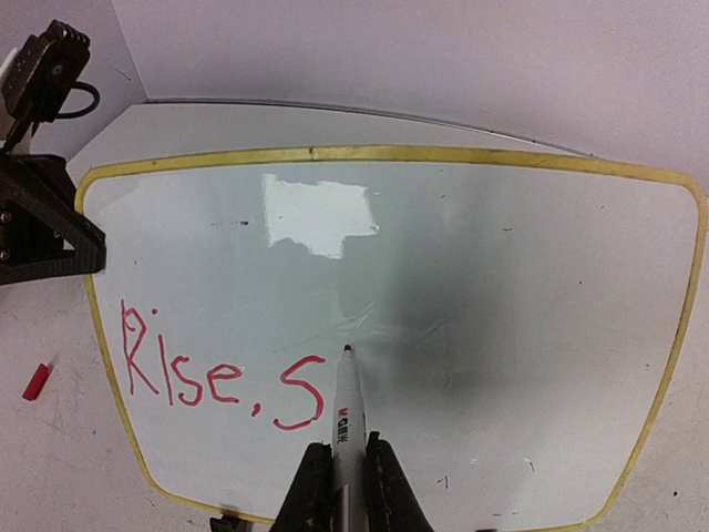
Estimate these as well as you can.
Operator: Which one is farther, camera-wise: the spot at (162, 408) or the spot at (413, 245)?
Robot: That would be the spot at (162, 408).
Operator: How far off is the spot at (277, 366) from whoever took this picture?
Robot: 6.4 in, roughly.
Operator: What is the distance between the camera and the spot at (389, 351)?
Robot: Roughly 6.0 in from the viewpoint.
Operator: how far away is the spot at (182, 387) from the camera in this shot
Robot: 6.8 in, roughly.
Operator: does the spot at (510, 114) exceed 40 in in distance from the camera
Robot: no
Operator: Is the spot at (603, 202) less than 2 in from the camera?
Robot: no
Operator: Distance from the spot at (162, 408) to the spot at (603, 202)?
Robot: It's about 9.0 in.
